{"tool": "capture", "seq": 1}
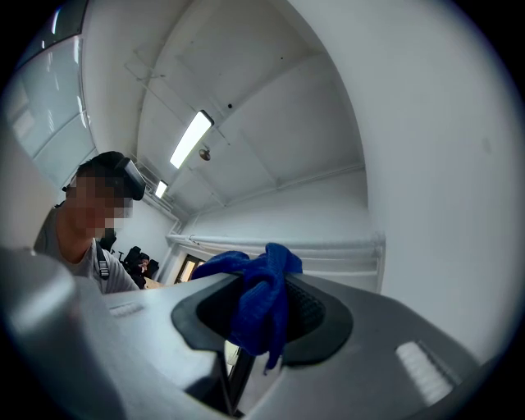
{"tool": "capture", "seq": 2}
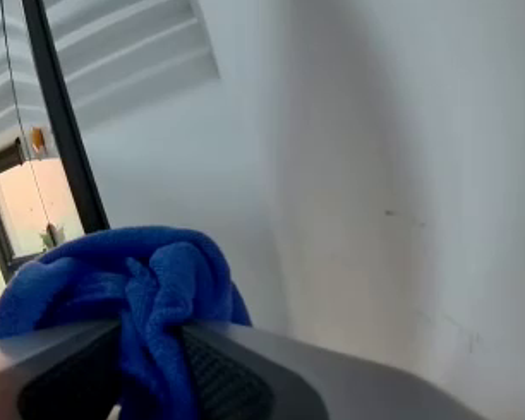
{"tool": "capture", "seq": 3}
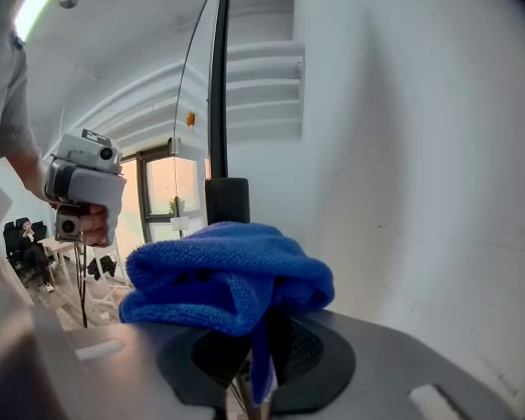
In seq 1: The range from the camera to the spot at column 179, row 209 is 13 feet.
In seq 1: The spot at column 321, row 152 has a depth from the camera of 5 feet.
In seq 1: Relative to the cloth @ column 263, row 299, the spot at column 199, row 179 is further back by 8 feet.
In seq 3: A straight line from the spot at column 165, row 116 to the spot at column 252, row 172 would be 4 feet long.
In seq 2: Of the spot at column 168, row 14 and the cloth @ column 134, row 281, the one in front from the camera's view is the cloth @ column 134, row 281.
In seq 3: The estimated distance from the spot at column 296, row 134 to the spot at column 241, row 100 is 2 feet.
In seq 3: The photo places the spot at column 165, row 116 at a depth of 4 feet.
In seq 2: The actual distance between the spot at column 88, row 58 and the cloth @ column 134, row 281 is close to 5 feet.
